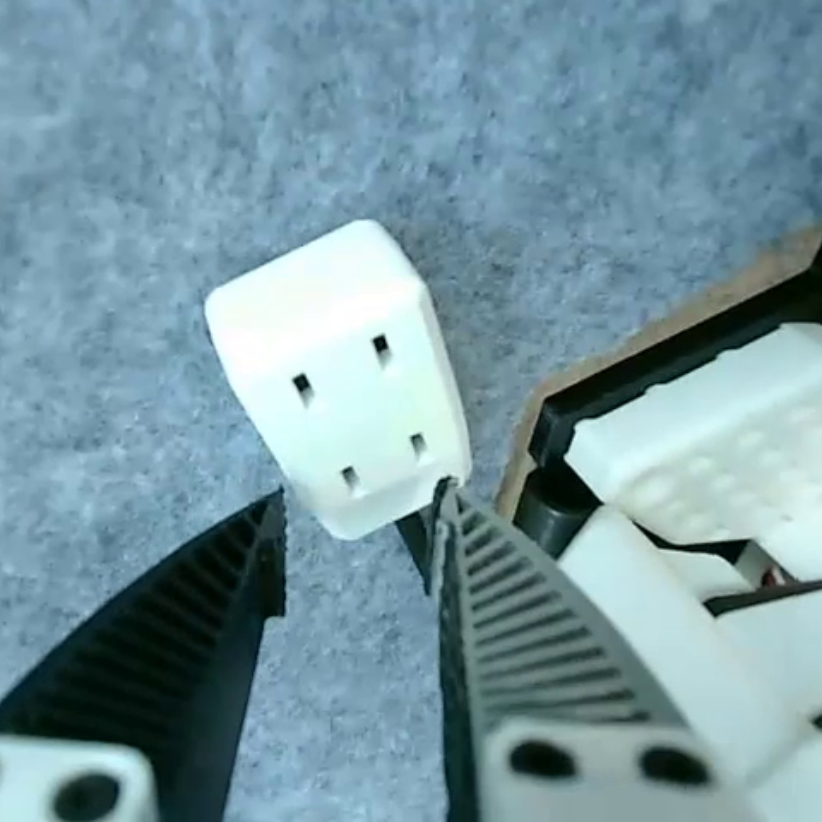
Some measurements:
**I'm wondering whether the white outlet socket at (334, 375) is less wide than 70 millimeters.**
Yes.

